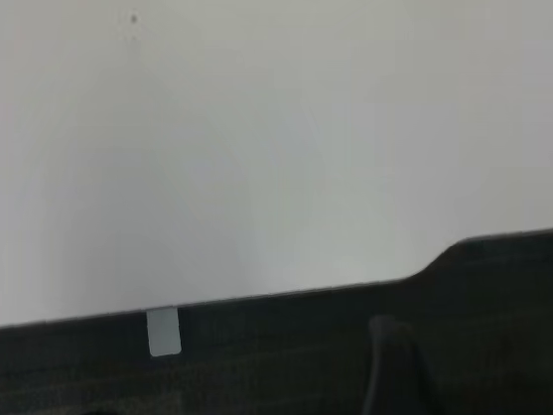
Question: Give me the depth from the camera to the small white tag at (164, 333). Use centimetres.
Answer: It's roughly 118.4 cm from the lens.

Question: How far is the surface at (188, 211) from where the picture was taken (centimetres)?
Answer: It's about 46.4 cm away.

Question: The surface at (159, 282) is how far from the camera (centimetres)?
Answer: That's 44.8 cm.

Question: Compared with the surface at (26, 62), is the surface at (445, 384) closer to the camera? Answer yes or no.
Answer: no

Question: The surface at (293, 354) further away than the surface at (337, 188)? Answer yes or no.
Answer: yes

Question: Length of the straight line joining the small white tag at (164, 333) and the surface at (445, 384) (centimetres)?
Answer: Looks like 57.6 cm.

